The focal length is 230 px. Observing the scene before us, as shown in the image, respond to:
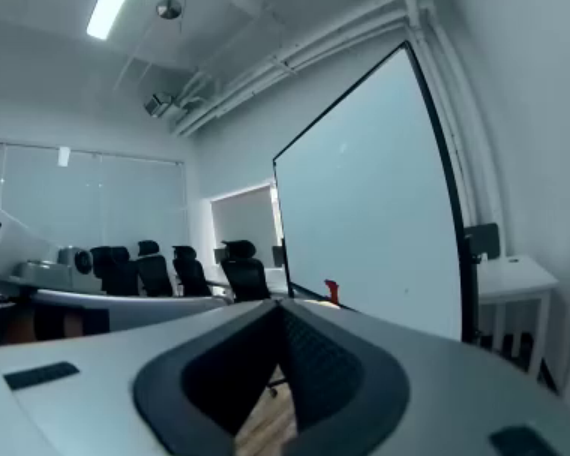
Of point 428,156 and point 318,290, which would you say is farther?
point 318,290

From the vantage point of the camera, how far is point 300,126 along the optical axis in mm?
2267

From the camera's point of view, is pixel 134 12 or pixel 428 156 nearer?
pixel 428 156

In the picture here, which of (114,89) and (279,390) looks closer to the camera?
(279,390)

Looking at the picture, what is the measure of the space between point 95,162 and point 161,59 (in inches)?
67.04

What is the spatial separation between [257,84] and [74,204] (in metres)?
2.606

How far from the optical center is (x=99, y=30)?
41.56 inches

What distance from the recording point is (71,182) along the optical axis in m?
2.055

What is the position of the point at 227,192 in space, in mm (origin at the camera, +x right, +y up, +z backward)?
(-811, 486, -3082)

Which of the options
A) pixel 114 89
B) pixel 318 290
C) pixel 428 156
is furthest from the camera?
pixel 114 89

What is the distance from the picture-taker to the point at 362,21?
1.445m

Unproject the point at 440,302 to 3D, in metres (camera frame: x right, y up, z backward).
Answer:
(0.445, -0.225, -0.584)

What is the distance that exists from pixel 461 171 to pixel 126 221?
11.658 feet

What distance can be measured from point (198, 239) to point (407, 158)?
3221mm

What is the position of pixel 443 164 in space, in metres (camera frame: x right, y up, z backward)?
(0.415, 0.154, -0.509)

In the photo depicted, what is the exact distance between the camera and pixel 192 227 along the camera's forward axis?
10.748ft

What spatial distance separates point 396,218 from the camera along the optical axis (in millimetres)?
701

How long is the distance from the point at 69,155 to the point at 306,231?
2975 millimetres

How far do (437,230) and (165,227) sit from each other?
3175 mm

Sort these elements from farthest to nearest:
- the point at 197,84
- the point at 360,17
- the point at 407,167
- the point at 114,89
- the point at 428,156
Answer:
the point at 197,84
the point at 114,89
the point at 360,17
the point at 407,167
the point at 428,156

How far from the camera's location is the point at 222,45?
2.329 m

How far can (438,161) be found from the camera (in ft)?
1.710

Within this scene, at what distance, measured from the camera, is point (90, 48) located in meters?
1.831
